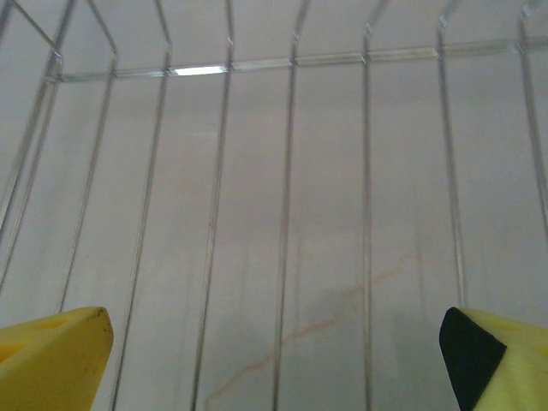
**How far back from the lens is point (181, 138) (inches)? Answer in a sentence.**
The distance from the camera to point (181, 138) is 7.1in.

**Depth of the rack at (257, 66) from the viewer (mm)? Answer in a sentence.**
The rack at (257, 66) appears at a camera distance of 185mm.

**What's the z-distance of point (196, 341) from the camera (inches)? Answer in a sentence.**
Seen from the camera, point (196, 341) lies at a depth of 5.7in.

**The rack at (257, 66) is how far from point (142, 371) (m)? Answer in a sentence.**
The distance of point (142, 371) from the rack at (257, 66) is about 0.162m.

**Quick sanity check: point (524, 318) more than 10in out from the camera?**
no

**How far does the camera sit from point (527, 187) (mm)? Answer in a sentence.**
In this image, the depth of point (527, 187) is roughly 143mm.

